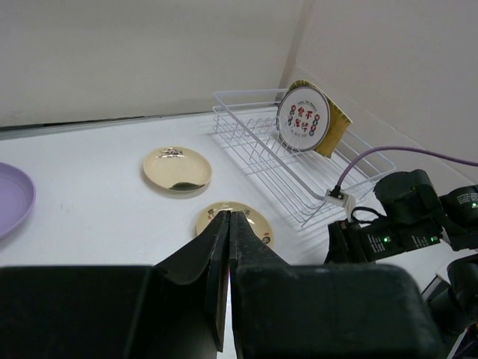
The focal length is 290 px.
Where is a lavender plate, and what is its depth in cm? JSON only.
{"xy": [17, 187], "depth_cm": 50.0}
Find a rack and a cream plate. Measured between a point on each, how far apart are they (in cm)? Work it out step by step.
Rack: at (297, 177), depth ≈ 68.6 cm
Cream plate: at (176, 168), depth ≈ 66.1 cm
Difference across the image ≈ 27.9 cm
Depth difference = 68.6 - 66.1 = 2.5 cm
Straight-line distance = sqrt(difference across the image^2 + depth difference^2) = sqrt(27.9^2 + 2.5^2) = 28.0 cm
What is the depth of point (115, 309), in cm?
3.2
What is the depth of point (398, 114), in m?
0.800
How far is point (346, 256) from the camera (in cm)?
45.7
